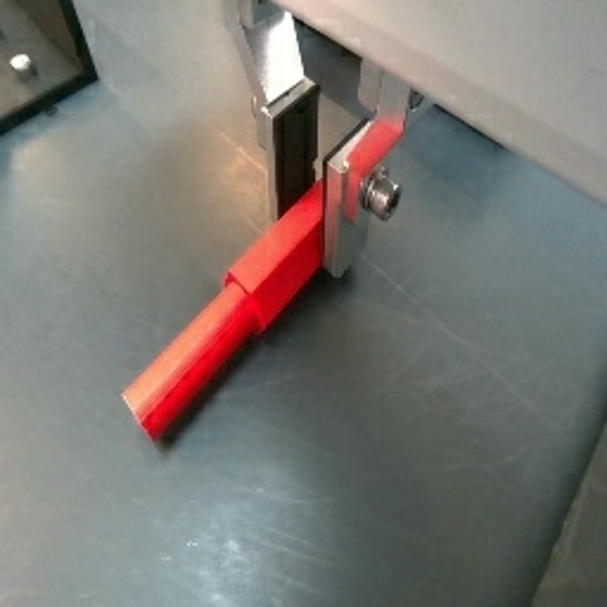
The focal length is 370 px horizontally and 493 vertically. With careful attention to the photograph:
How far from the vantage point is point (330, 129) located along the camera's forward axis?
19.5cm

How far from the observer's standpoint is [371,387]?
0.426 feet

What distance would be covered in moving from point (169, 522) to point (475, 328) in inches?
4.64

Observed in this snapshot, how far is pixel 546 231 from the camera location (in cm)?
16.1

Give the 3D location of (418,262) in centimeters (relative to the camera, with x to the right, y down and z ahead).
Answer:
(5.1, -1.3, 15.5)

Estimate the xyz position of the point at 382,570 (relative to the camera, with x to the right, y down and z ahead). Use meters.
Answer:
(0.024, 0.057, 0.104)

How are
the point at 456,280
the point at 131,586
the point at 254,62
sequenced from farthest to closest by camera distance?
the point at 456,280 > the point at 254,62 > the point at 131,586

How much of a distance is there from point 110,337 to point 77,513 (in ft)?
0.156

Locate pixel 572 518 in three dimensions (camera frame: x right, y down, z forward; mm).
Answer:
(76, 45, 101)

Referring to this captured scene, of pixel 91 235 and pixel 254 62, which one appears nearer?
pixel 254 62

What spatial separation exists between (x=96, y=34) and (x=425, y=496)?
0.284m

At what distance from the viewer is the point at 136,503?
0.372ft

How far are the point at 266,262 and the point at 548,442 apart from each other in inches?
4.14

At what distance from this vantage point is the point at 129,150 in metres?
0.190

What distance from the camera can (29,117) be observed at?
20.3 cm

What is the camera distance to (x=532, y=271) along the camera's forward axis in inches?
5.97

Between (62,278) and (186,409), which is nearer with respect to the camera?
(186,409)

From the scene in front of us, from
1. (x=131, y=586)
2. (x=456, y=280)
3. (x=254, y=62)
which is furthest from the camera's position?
(x=456, y=280)

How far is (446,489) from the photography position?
11.4 centimetres

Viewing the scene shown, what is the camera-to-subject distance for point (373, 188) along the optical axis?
123mm

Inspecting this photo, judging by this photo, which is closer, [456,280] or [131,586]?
[131,586]

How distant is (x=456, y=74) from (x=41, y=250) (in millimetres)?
170

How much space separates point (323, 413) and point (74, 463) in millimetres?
82
